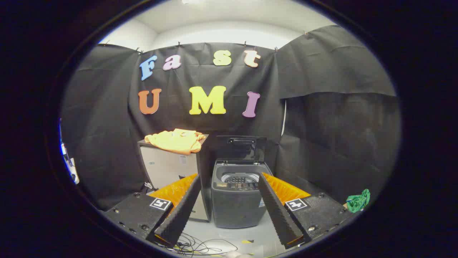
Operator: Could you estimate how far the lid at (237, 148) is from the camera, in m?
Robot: 0.834 meters
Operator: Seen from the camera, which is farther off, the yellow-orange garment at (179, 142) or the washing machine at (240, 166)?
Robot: The washing machine
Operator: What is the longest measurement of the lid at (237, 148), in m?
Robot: 0.360 meters
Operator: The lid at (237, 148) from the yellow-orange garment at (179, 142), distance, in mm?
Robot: 430 millimeters
